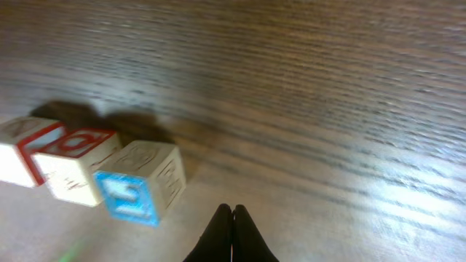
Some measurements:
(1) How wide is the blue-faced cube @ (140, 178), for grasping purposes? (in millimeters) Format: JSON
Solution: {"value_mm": 47}
